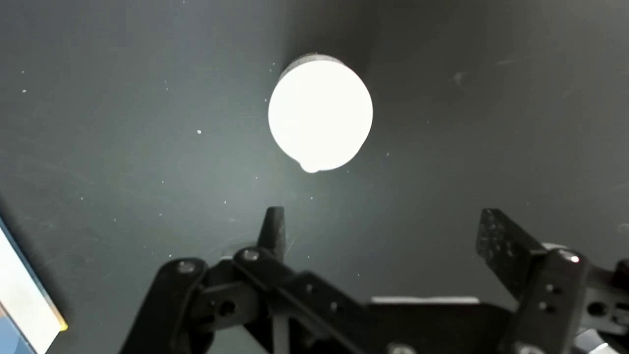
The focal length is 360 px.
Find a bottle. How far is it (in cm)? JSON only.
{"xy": [320, 115], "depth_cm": 18.8}
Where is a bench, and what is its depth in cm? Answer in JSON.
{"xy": [442, 147], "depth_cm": 28.1}
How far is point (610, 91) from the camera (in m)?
0.269
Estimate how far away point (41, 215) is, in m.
0.291
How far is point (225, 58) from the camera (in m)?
0.249
